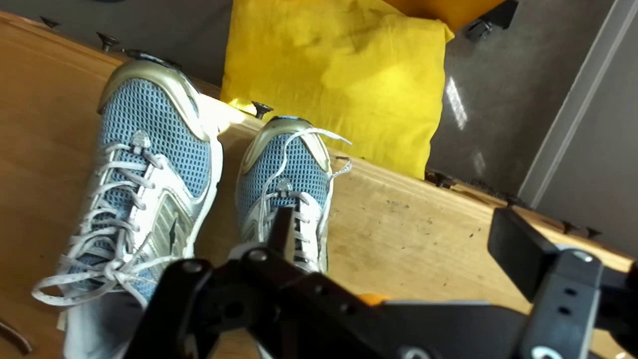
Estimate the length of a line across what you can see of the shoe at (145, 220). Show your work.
Real span ≈ 9.8 cm
Endpoints: (85, 199), (195, 238)
Span in the image = √((195 − 85)² + (238 − 199)²) = 117 px
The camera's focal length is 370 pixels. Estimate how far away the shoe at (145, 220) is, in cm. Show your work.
Depth = focal length × real span ÷ span in the image = 370 × 9.8 ÷ 117 = 31.0 cm
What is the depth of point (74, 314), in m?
0.297
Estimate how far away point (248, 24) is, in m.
0.607
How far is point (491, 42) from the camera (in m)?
1.093
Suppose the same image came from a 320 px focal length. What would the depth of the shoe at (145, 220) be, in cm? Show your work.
Depth = focal length × real span ÷ span in the image = 320 × 9.8 ÷ 117 = 26.8 cm
